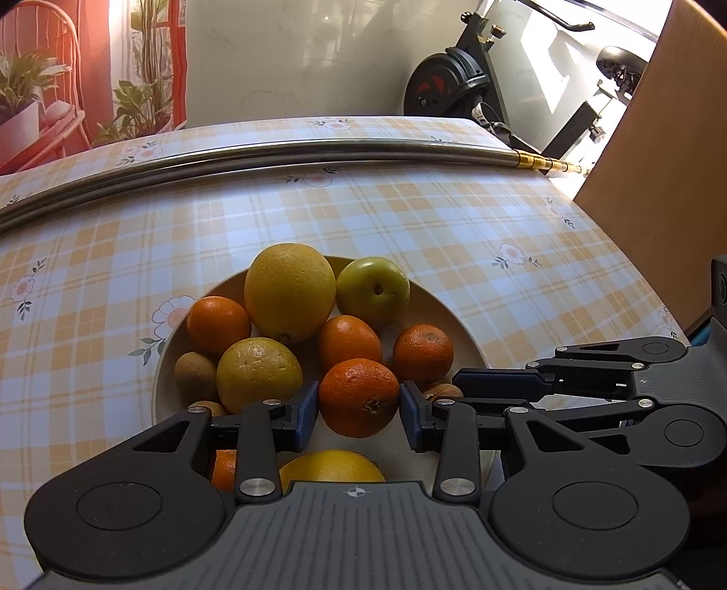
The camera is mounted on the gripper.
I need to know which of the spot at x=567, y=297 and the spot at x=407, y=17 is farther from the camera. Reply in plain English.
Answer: Farther: the spot at x=407, y=17
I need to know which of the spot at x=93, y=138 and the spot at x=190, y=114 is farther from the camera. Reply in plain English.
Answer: Farther: the spot at x=190, y=114
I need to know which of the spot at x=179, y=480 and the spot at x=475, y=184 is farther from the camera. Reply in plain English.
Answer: Farther: the spot at x=475, y=184
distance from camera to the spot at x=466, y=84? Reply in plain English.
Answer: 953 mm, roughly.
